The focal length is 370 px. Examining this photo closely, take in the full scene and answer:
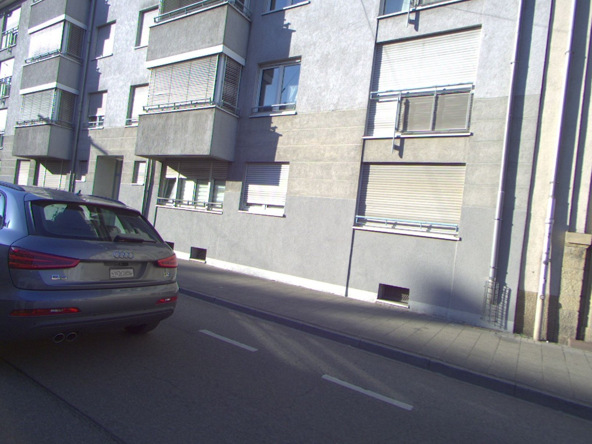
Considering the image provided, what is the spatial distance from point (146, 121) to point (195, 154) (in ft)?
8.75

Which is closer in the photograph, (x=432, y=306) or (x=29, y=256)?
(x=29, y=256)

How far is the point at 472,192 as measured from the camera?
6.92 metres

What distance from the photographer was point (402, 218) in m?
7.81

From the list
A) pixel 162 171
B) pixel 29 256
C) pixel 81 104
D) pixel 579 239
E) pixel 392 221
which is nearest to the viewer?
pixel 29 256

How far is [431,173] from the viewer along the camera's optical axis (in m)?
7.51

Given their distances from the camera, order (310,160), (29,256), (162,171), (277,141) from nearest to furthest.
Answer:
(29,256) → (310,160) → (277,141) → (162,171)

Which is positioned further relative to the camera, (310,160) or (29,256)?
(310,160)

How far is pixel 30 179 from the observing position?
18.5m

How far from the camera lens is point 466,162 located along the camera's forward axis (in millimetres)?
7050

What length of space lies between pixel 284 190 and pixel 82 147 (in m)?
10.7

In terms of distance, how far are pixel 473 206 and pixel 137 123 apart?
39.0 feet

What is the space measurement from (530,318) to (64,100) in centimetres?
1819

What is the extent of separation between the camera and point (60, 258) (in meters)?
2.88

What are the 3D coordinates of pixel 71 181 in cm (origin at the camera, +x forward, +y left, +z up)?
(1599, 932, 161)

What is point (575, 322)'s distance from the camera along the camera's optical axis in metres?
5.81

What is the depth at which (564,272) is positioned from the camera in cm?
598

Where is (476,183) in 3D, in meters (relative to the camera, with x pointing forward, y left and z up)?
(6.90, -3.51, 0.72)

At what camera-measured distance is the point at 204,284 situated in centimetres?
823

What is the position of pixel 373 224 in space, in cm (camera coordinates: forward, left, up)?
(819, -177, -6)

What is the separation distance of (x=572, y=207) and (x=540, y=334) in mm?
2199

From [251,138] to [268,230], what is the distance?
2.58 m

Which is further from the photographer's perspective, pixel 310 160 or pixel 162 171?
pixel 162 171
